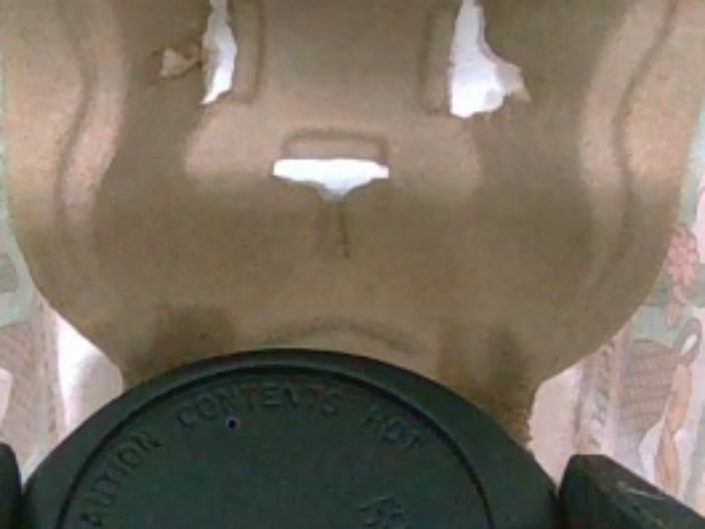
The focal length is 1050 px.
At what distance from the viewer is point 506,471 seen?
13.1 centimetres

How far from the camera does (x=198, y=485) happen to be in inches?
5.01

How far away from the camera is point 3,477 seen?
5.21 inches

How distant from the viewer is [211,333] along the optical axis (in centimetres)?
17.4

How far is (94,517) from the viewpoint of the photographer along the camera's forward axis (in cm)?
12.4

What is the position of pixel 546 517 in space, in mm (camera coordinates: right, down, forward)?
(24, 31, 128)

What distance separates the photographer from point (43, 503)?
126 millimetres

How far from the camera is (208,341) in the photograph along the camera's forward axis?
174 mm

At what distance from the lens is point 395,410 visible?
0.448 ft
